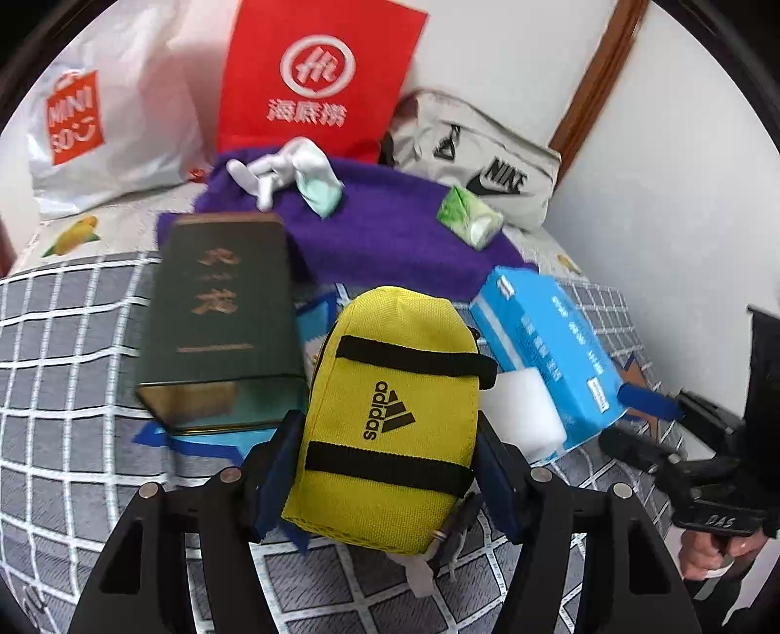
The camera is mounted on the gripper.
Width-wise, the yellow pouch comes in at 64 millimeters.
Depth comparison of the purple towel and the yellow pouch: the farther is the purple towel.
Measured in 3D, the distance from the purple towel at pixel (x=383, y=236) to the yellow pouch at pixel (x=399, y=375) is 218 millimeters.
